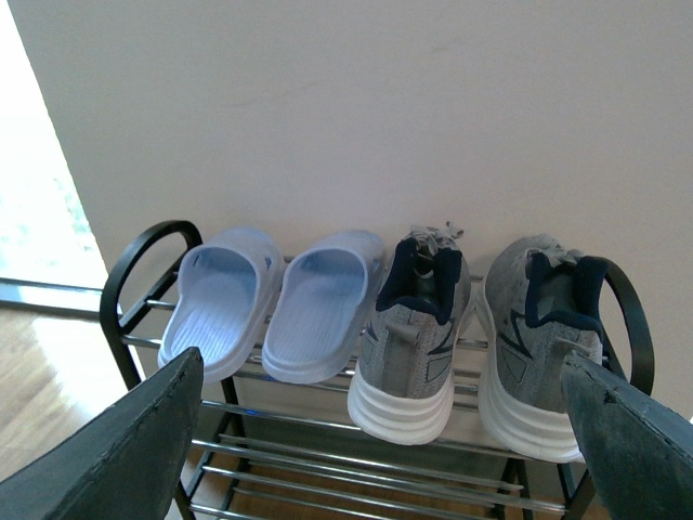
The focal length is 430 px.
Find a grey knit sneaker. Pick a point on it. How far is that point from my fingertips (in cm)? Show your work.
Where the fingertips would meet: pixel (380, 361), depth ~ 10.0 cm
Grey knit sneaker: pixel (403, 384), depth ~ 30.4 cm
Forward = object depth - fingertip depth = 30.4 - 10.0 = 20.4 cm
Right of the fingertips ~ 3.2 cm
Down from the fingertips ~ 6.2 cm
Distance = sqrt(forward**2 + right**2 + down**2) = sqrt(20.4**2 + 3.2**2 + 6.2**2) = 21.6 cm
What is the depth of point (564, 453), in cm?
29.2
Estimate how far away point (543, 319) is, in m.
0.285
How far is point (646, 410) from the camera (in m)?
0.077
